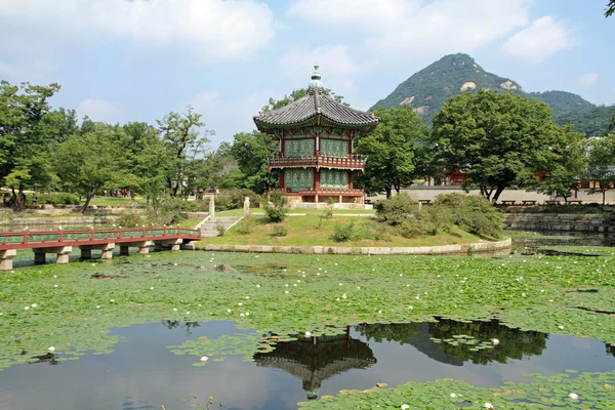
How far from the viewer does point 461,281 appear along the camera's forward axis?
20.7m

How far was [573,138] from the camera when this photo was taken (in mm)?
63719

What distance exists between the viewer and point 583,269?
24078 mm

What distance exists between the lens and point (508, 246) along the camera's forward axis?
3919 centimetres

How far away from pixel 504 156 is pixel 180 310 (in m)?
53.6

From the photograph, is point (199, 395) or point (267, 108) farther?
point (267, 108)

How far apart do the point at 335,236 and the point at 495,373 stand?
23607mm

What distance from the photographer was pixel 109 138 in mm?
70750

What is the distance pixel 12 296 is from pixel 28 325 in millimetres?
4170

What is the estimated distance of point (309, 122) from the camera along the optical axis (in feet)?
154

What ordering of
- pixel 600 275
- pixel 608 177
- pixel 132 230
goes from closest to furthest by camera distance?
pixel 600 275 < pixel 132 230 < pixel 608 177

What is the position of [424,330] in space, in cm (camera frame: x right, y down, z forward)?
(309, 330, 1366)

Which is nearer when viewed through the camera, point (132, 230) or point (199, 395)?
point (199, 395)

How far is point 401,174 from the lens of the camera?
6300 centimetres

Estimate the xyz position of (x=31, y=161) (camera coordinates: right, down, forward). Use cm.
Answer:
(-2800, -442, 5266)

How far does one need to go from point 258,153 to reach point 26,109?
81.1 ft

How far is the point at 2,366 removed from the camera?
10.3 meters

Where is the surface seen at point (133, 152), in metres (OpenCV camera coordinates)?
(-26.40, -8.02, 78.94)

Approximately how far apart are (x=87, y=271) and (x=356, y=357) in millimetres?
15968

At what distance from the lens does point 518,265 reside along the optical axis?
25.4 m

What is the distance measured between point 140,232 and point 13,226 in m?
23.8

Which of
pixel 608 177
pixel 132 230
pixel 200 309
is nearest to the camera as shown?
pixel 200 309

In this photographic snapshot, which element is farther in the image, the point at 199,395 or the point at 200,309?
the point at 200,309
